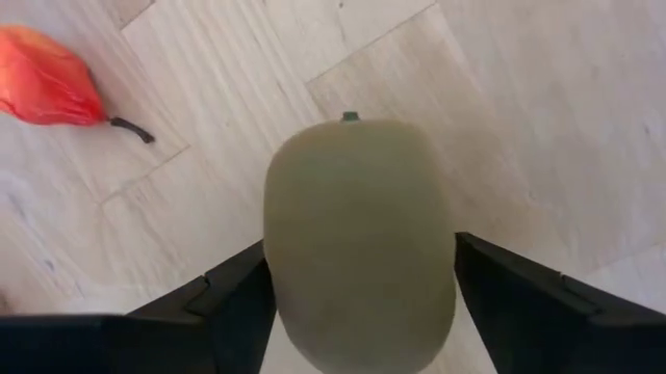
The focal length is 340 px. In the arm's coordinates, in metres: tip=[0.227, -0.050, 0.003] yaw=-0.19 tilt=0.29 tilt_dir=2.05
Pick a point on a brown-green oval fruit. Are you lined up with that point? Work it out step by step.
Brown-green oval fruit: pixel (358, 239)
Going straight down, the gripper lands at: (366, 245)
Gap right in the image: about 0.000 m
Gap up in the image: about 0.010 m
Image right, in the arm's axes = (cos(yaw), sin(yaw)) = (cos(-0.19), sin(-0.19)) = (0.982, -0.189)
Image up, in the arm's axes = (-sin(yaw), cos(yaw)) = (0.189, 0.982)
Move = gap right * image right + gap up * image up = 0.000 * (0.982, -0.189) + 0.010 * (0.189, 0.982) = (0.002, 0.010) m
New position = tip + move = (0.227, -0.050) + (0.002, 0.010) = (0.229, -0.040) m
Distance to move = sqrt(0.002^2 + 0.010^2) = 0.010 m
Lined up (within 0.02 m)? 0.010 < 0.02, so yes
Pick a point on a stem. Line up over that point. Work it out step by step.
Stem: pixel (131, 128)
Going straight down, the gripper lands at: (366, 245)
Gap right in the image: about -0.089 m
Gap up in the image: about 0.038 m
Image right, in the arm's axes = (cos(yaw), sin(yaw)) = (cos(-0.19), sin(-0.19)) = (0.982, -0.189)
Image up, in the arm's axes = (-sin(yaw), cos(yaw)) = (0.189, 0.982)
Move = gap right * image right + gap up * image up = -0.089 * (0.982, -0.189) + 0.038 * (0.189, 0.982) = (-0.080, 0.054) m
New position = tip + move = (0.227, -0.050) + (-0.080, 0.054) = (0.147, 0.004) m
Distance to move = sqrt((-0.080)^2 + 0.054^2) = 0.097 m
Already lined up (within 0.02 m)? 0.097 >= 0.02, so no
